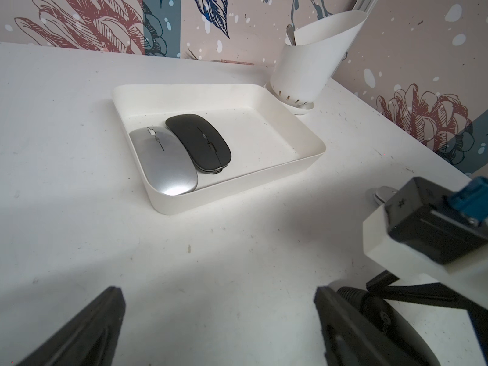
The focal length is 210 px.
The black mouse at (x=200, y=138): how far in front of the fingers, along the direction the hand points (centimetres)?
20.6 cm
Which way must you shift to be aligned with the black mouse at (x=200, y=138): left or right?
left
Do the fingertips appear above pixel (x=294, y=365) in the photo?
yes
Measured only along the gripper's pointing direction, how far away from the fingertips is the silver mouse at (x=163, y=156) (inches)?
6.1 in
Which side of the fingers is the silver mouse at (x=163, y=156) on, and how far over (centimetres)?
left 6.3 cm
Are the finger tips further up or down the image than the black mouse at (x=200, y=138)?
down
